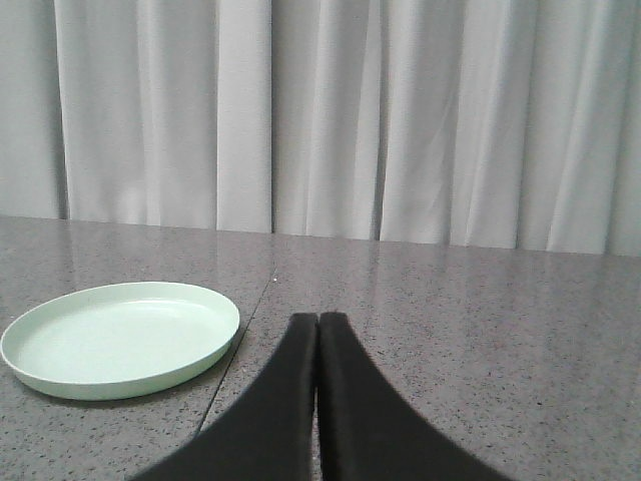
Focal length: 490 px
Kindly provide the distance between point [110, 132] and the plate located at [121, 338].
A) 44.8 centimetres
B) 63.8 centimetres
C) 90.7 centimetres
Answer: A) 44.8 centimetres
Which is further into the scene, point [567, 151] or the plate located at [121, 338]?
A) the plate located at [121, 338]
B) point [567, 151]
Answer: B) point [567, 151]
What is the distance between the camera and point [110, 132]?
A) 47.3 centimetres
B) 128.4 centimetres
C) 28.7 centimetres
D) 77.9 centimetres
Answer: D) 77.9 centimetres
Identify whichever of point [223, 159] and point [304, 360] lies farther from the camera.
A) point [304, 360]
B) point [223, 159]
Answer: B) point [223, 159]
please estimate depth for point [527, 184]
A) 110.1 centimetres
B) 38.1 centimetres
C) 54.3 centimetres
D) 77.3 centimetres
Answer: D) 77.3 centimetres
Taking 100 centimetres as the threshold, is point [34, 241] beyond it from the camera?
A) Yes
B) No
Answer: B) No
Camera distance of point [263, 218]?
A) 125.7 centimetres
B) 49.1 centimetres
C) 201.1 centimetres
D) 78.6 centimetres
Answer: D) 78.6 centimetres
